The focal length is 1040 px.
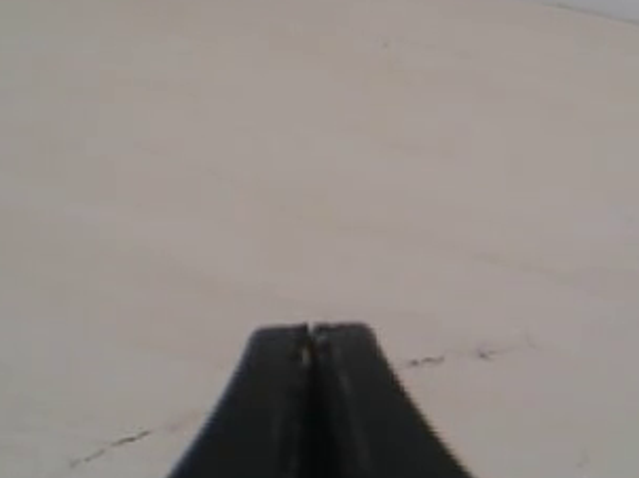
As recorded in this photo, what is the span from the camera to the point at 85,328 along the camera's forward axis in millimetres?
381

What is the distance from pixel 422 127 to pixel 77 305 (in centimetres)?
21.6

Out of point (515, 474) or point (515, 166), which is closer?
point (515, 474)

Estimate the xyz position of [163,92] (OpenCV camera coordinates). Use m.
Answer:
(-0.078, -0.074, 0.516)

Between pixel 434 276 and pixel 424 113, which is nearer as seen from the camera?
pixel 434 276

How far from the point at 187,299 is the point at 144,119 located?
12.6 centimetres

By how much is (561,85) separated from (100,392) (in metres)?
0.34

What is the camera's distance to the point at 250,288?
0.41 metres

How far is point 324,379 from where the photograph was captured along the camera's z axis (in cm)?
10.3

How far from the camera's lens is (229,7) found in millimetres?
602

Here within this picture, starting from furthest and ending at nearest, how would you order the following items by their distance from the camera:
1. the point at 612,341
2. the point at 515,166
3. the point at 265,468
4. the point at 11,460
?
the point at 515,166, the point at 612,341, the point at 11,460, the point at 265,468

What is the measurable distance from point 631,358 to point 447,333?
72mm

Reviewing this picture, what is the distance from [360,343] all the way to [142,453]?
9.77 inches

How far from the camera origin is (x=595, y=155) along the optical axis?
53.4 cm

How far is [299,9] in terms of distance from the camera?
24.20 inches

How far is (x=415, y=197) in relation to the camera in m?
0.48

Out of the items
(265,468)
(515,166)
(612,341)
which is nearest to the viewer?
(265,468)

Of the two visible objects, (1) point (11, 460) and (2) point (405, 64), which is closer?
(1) point (11, 460)

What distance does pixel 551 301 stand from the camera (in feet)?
1.43

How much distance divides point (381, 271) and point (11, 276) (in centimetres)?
14.7

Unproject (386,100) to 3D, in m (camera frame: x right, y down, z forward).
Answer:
(0.035, -0.073, 0.545)

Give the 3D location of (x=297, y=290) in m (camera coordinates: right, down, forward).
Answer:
(-0.009, 0.020, 0.416)

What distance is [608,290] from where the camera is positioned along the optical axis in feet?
1.47
